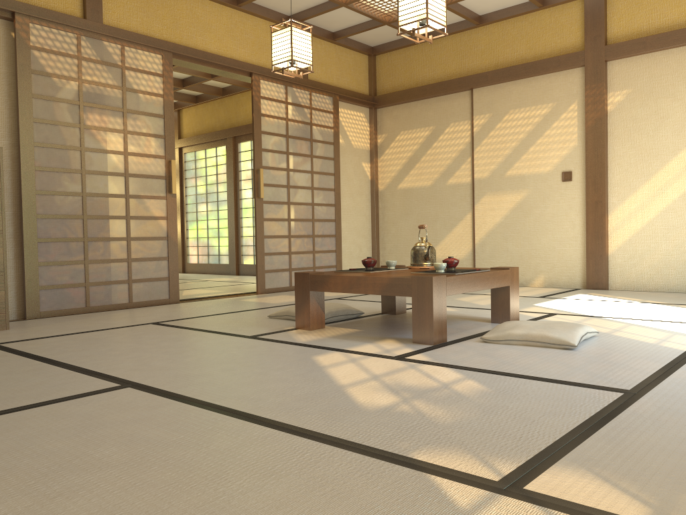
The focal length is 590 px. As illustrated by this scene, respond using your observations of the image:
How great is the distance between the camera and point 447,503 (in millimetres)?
1226

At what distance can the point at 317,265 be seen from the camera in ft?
22.3

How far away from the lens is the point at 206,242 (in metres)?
10.2

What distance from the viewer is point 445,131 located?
7.04m

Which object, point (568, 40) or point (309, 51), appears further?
point (568, 40)

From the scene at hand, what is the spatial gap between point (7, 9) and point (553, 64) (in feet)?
16.1

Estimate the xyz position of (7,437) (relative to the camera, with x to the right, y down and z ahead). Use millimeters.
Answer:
(-961, 516, 1704)

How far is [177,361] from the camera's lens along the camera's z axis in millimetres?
2751

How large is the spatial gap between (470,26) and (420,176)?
5.83 ft

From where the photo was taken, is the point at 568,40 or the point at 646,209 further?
the point at 568,40

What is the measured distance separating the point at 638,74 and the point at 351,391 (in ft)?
16.3

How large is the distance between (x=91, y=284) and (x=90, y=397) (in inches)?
115

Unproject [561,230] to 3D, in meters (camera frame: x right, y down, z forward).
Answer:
(2.26, -0.28, 6.15)

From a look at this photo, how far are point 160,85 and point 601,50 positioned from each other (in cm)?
418

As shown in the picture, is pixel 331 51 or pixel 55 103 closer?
pixel 55 103

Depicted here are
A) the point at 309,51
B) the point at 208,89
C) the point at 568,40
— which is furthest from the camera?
the point at 208,89

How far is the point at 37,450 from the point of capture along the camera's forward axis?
1.59 metres

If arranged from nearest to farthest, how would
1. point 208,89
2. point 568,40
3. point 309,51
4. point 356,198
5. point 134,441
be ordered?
point 134,441, point 309,51, point 568,40, point 356,198, point 208,89

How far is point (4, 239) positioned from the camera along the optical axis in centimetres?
387

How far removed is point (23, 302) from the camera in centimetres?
451

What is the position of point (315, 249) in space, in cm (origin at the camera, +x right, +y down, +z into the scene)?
(-32, -9, 677)

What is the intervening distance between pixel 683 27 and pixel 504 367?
452cm

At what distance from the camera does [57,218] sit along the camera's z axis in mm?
4602
